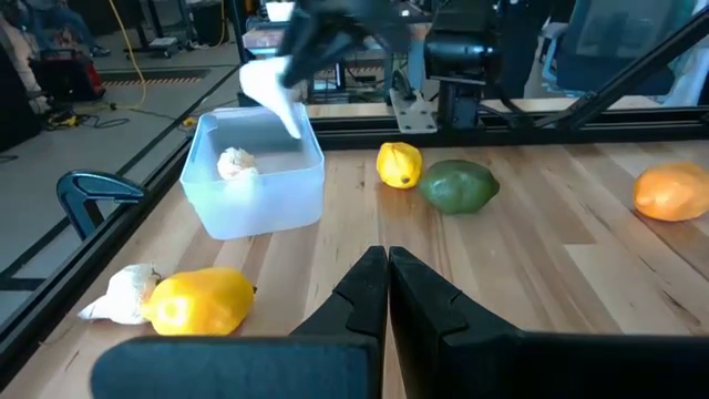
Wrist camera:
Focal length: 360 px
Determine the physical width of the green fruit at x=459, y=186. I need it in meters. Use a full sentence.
The estimated width of the green fruit at x=459, y=186 is 0.061 m.
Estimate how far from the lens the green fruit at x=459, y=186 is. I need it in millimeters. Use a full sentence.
The green fruit at x=459, y=186 lies at roughly 338 mm from the camera.
